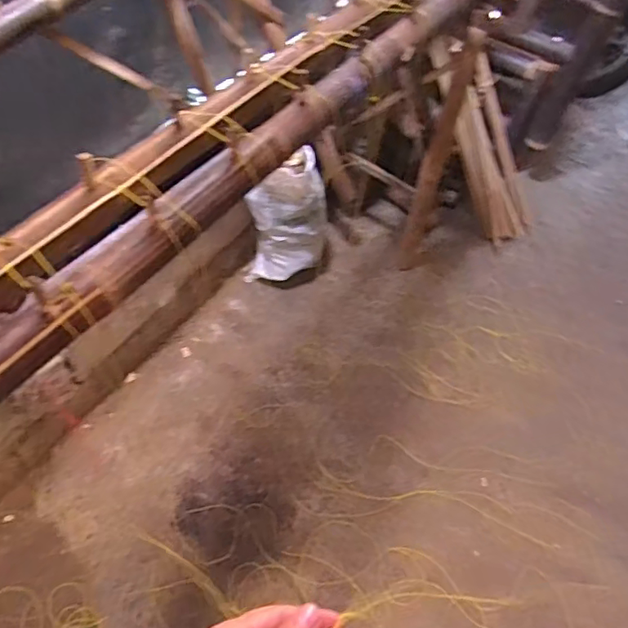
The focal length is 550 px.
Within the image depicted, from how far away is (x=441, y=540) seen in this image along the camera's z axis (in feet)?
4.720

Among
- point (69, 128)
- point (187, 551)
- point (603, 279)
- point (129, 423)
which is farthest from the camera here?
point (603, 279)

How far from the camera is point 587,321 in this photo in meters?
1.841

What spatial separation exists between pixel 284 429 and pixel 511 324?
2.679ft

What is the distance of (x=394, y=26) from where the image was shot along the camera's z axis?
3.727ft

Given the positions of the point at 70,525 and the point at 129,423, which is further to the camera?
the point at 129,423

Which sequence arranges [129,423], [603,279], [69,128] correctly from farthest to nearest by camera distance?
[603,279] → [69,128] → [129,423]

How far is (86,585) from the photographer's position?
1298mm

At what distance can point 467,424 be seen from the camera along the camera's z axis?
167.7cm

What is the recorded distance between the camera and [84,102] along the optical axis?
1714 mm

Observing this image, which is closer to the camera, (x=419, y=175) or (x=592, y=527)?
(x=592, y=527)

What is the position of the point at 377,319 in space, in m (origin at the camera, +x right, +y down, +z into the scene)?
(0.203, 0.019, 1.800)

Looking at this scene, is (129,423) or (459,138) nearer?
(129,423)

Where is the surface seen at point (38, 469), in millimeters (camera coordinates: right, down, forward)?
(-726, 411, 1427)

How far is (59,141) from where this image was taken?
168.4cm

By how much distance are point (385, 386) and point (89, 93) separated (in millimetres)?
1301

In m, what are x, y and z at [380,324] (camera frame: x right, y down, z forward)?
(0.210, 0.035, 1.793)

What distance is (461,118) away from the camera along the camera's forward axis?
1797 millimetres

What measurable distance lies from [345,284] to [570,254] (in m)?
0.844

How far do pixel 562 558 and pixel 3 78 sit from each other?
1.941 meters

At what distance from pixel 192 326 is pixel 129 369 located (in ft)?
0.870

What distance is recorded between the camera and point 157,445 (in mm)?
1514

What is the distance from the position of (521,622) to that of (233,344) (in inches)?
41.07
